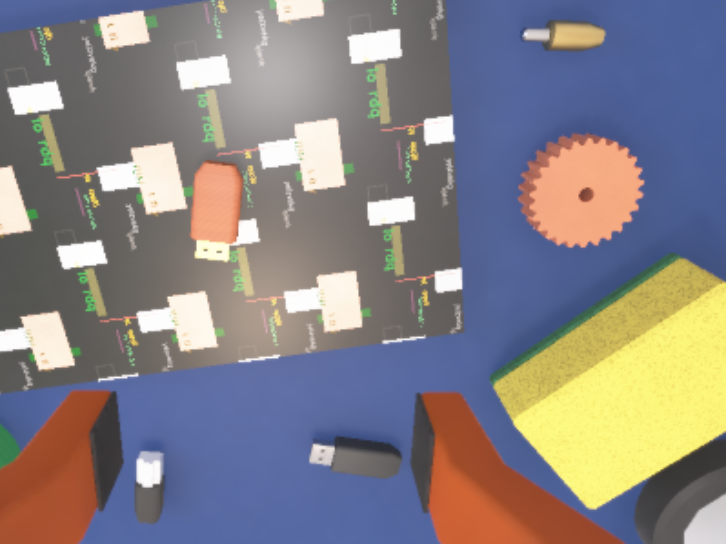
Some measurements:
Guess how far the point at [222, 15] is from the lens.
Options: 20.5 cm | 13.1 cm | 32.2 cm | 50.4 cm

20.5 cm

Estimate depth: the sponge at pixel [641, 379].
Options: 26.3 cm | 39.0 cm

26.3 cm

Would you say the gear at pixel [581, 190] sits under 30 cm away from the camera?
Options: Yes | No

Yes

What's the distance from my viewpoint to the point at [244, 221]?
Options: 12.7 cm | 24.0 cm | 6.7 cm | 3.6 cm

24.0 cm

How far is the point at [594, 379] from where the picture was taken?
Options: 12.1 cm | 26.0 cm | 17.7 cm

26.0 cm

closest to cam between the point at [410, 310] and the book at pixel [117, 150]?
Options: the book at pixel [117, 150] | the point at [410, 310]

the book at pixel [117, 150]

How far is the plug at pixel [215, 208] from where the picture was taken?
Options: 22.7 cm | 36.3 cm

22.7 cm

